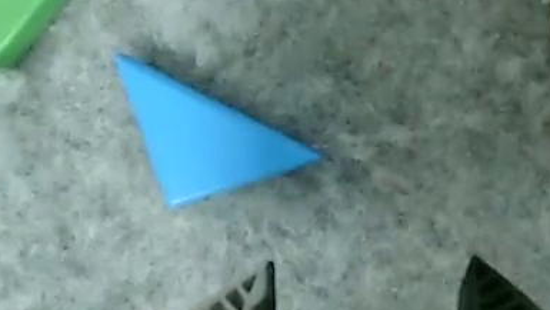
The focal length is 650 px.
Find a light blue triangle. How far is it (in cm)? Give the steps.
Position in the image: (202, 137)
Endpoints: (168, 203), (220, 101)
Span in pixels = sqrt((220 - 168)^2 + (203 - 101)^2) = 114 px
Real span ≈ 2.4 cm
Depth = focal length * real span / span in pixels = 650 * 2.4 / 114 = 13.7 cm
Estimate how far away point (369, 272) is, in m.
0.146
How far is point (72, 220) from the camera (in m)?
0.146
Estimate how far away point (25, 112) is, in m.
0.141
